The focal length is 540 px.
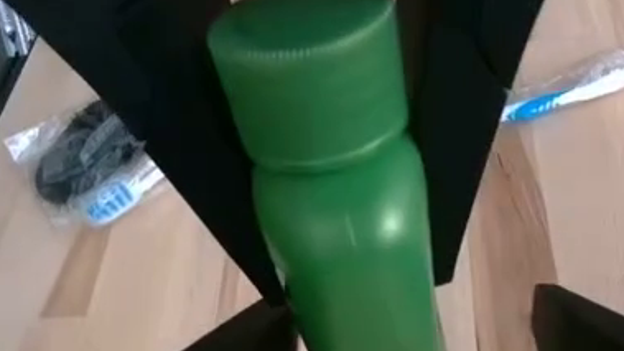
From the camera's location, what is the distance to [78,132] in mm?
404

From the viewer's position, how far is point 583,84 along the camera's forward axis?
312mm

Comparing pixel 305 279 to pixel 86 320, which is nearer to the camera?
pixel 305 279

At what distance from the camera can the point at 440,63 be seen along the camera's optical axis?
0.064 m

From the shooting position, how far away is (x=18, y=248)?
371 millimetres

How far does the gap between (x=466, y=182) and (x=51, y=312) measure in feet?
1.068

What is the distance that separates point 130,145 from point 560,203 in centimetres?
28.0

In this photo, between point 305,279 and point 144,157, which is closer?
point 305,279

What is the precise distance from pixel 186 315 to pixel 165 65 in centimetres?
26.4

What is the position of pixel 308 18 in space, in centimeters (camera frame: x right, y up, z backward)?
(0.0, 1.7, -5.8)

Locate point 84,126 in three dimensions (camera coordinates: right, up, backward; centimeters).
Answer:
(-16.1, 3.5, -40.6)

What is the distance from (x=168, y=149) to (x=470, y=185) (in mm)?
41

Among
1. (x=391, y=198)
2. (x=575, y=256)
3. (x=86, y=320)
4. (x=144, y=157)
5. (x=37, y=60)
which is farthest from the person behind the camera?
(x=37, y=60)

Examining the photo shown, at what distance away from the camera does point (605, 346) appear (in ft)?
0.238

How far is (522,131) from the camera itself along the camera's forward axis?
313mm

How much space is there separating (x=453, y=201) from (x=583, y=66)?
0.304 meters

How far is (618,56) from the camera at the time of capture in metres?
0.324

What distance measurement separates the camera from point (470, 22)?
0.201 ft

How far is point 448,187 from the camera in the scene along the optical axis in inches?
2.92

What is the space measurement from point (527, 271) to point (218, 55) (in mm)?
246

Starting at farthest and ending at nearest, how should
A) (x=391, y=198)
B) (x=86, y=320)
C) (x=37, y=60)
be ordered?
(x=37, y=60) → (x=86, y=320) → (x=391, y=198)

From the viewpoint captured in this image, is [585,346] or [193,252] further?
[193,252]

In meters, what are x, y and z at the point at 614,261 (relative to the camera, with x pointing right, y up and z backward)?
(0.155, -0.043, -0.253)
